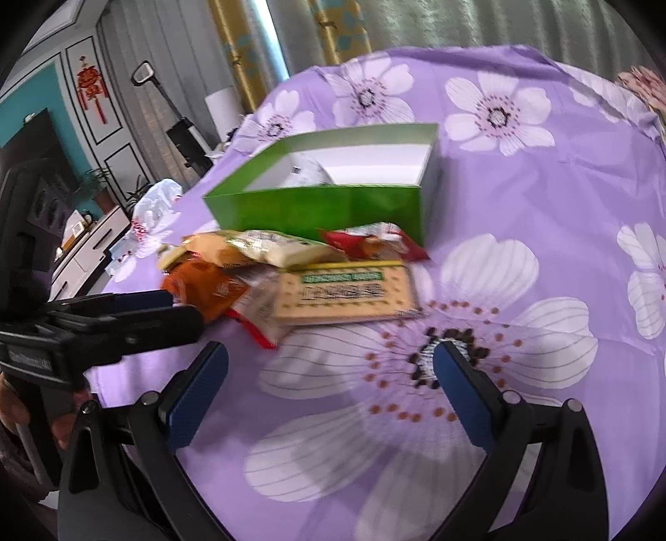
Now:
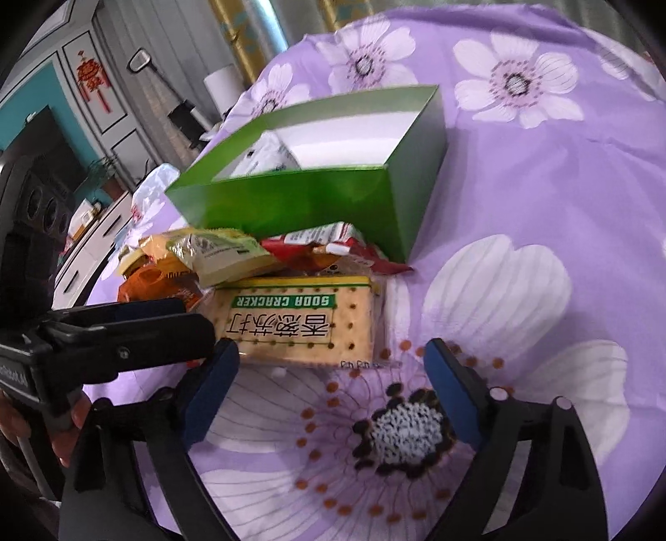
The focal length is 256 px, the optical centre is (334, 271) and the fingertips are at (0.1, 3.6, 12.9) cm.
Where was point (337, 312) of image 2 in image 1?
[386, 282]
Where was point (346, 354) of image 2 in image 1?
[399, 307]
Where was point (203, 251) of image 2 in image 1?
[274, 242]
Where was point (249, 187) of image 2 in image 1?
[293, 197]
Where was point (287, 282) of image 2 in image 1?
[343, 265]
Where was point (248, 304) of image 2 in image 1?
[316, 280]
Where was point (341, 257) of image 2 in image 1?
[387, 245]
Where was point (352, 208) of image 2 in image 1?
[385, 215]
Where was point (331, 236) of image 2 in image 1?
[380, 231]
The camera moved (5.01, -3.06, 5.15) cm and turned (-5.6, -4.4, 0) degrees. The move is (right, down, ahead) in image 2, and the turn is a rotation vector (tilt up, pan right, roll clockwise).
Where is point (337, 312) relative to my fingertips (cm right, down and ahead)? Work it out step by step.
In image 1: (386, 282)
Lens distortion: small
With the camera's turn undone = (386, 282) rotated by (5.6, 4.4, 0) degrees = (407, 257)
Parallax in x = 407 - 337 = 70 px
Pixels from centre = 407 - 334 = 73 px
Depth = (focal length · move right - pixels from centre · move ahead) / parallax = (256 · 5.01 - 73 · 5.15) / 70 = (1282.56 - 375.95) / 70 = 906.61 / 70 = 13.0 cm
Right of the camera = (x - centre x) · depth / focal length = (337 - 334) · 13.0 / 256 = 0.2 cm
Down from the camera = (y - centre y) · depth / focal length = (312 - 271) · 13.0 / 256 = 2.1 cm
Offset = (right, down, depth) - fingertips = (0.2, 2.1, 13.0) - (0.1, 3.6, 12.9) = (0.1, -1.5, 0.1) cm
If I closed now, would that point be between the fingertips? maybe
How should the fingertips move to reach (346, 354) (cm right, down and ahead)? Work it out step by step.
In image 1: (399, 307)
Lens distortion: small
With the camera's turn undone = (399, 307) rotated by (5.6, 4.4, 0) degrees = (420, 282)
Parallax in x = 420 - 346 = 74 px
Pixels from centre = 420 - 334 = 86 px
Depth = (focal length · move right - pixels from centre · move ahead) / parallax = (256 · 5.01 - 86 · 5.15) / 74 = (1282.56 - 442.9) / 74 = 839.66 / 74 = 11.3 cm
Right of the camera = (x - centre x) · depth / focal length = (346 - 334) · 11.3 / 256 = 0.5 cm
Down from the camera = (y - centre y) · depth / focal length = (354 - 271) · 11.3 / 256 = 3.7 cm
Offset = (right, down, depth) - fingertips = (0.5, 3.7, 11.3) - (0.1, 3.6, 12.9) = (0.4, 0.1, -1.6) cm
If I closed now, would that point be between the fingertips? yes
